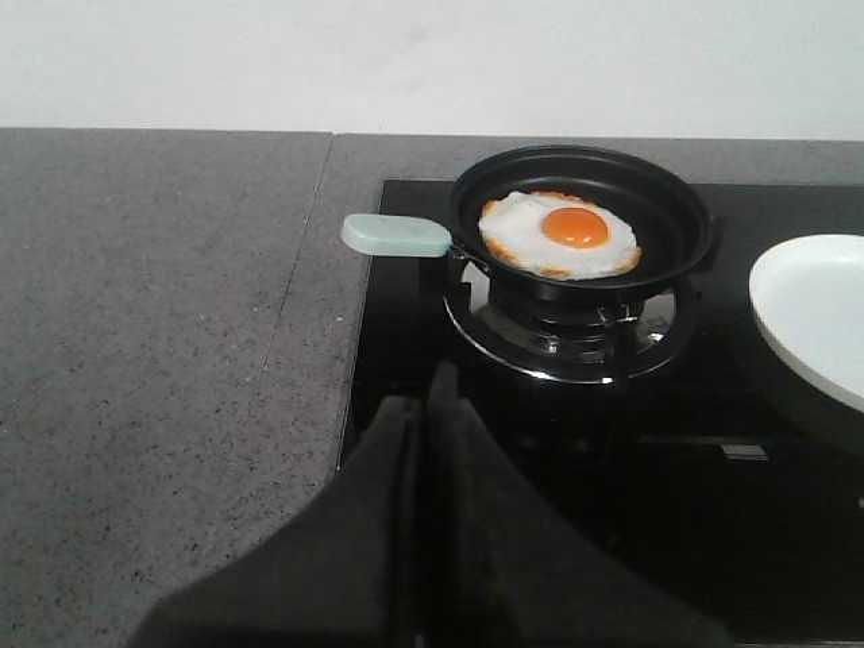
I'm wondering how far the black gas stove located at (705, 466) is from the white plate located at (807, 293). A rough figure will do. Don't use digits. Nineteen centimetres.
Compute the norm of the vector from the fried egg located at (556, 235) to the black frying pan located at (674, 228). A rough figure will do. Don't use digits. Eight centimetres.
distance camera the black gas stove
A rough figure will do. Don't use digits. Thirty-eight centimetres.
